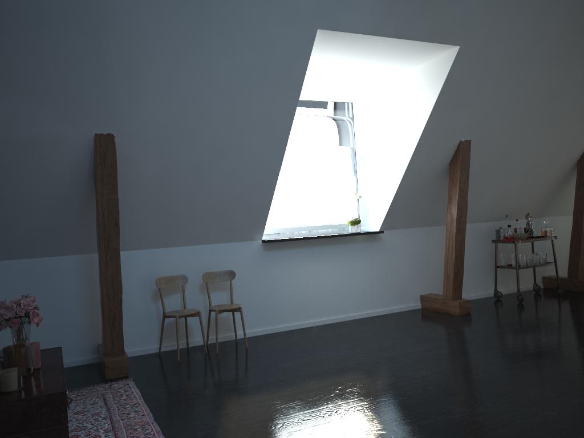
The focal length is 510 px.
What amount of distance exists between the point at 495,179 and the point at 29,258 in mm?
4975

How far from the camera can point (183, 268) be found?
478cm

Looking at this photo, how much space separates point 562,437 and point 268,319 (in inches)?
122

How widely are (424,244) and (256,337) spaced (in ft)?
7.69

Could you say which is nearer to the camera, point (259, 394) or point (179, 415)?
point (179, 415)

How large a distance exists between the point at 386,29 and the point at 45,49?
2.54 meters

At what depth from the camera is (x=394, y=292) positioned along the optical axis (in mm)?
5829

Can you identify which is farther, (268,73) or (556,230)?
(556,230)

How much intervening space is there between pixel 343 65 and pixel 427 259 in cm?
255

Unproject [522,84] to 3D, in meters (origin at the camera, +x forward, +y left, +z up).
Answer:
(5.10, -2.32, 1.35)

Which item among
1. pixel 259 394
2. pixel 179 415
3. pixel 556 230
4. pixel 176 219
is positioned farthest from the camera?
pixel 556 230

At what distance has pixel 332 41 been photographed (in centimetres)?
418

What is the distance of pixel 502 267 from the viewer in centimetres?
618

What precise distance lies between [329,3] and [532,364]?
302 centimetres

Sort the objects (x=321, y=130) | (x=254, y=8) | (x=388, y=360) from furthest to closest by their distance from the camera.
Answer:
(x=321, y=130), (x=388, y=360), (x=254, y=8)

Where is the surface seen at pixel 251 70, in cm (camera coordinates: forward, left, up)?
(389, 31, 114)

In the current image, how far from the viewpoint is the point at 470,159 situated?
538cm

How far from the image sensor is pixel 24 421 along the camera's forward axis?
2.04 meters

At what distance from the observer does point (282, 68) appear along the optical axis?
398 centimetres

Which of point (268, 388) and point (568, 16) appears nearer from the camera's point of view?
point (268, 388)

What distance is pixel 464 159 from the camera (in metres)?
5.35

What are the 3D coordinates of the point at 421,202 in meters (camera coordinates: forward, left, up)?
(5.71, -1.47, 0.19)

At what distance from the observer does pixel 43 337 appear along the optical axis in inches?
168
